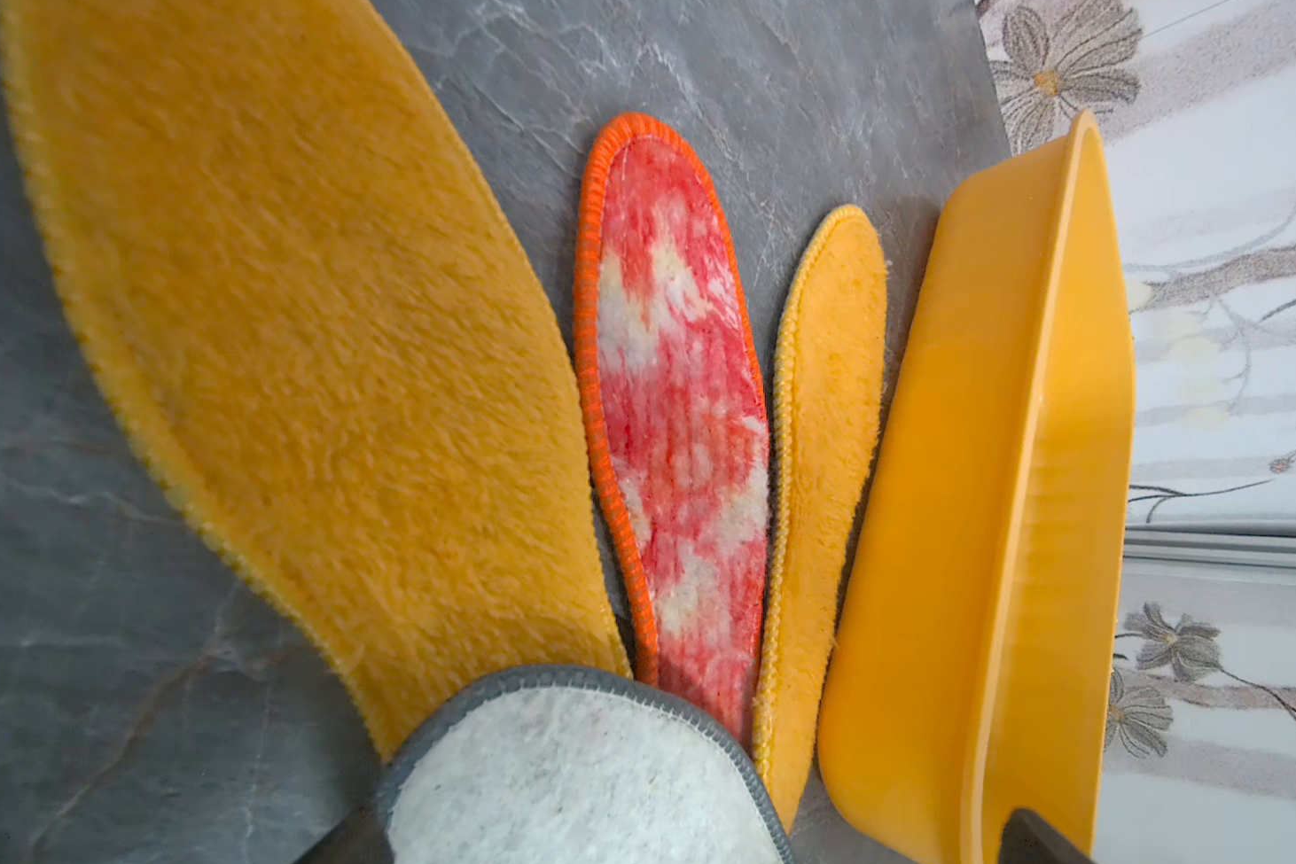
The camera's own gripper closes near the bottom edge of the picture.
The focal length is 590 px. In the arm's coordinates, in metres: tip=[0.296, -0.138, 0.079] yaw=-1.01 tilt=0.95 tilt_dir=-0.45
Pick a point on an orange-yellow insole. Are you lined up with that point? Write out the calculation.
Orange-yellow insole: at (824, 459)
Where the gripper would land if lowered straight down: (536, 761)
Offset right in the picture ~ 0.136 m
Offset up in the picture ~ 0.064 m
Picture right, in the arm's axes = (cos(yaw), sin(yaw)) = (cos(-1.01), sin(-1.01)) = (0.532, -0.847)
Picture up, in the arm's axes = (-sin(yaw), cos(yaw)) = (0.847, 0.532)
Move = offset right * picture right + offset up * picture up = 0.136 * (0.532, -0.847) + 0.064 * (0.847, 0.532) = (0.127, -0.081) m
Goal = tip + move = (0.296, -0.138) + (0.127, -0.081) = (0.423, -0.219) m
Length of the move = sqrt(0.127**2 + (-0.081)**2) = 0.151 m
Lined up (within 0.02 m)? 0.151 >= 0.02, so no
